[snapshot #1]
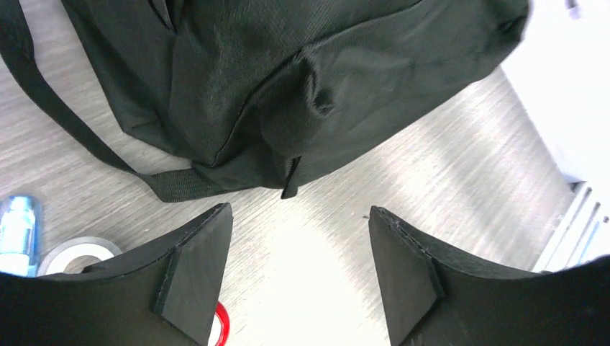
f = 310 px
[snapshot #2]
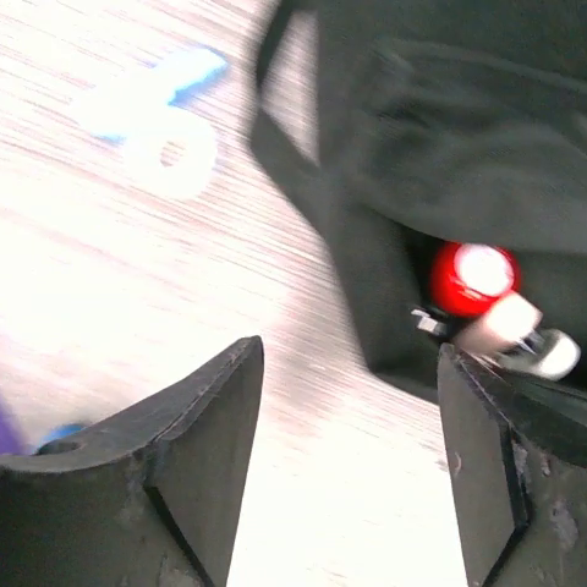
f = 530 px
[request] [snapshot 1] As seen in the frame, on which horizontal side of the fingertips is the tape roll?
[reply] left
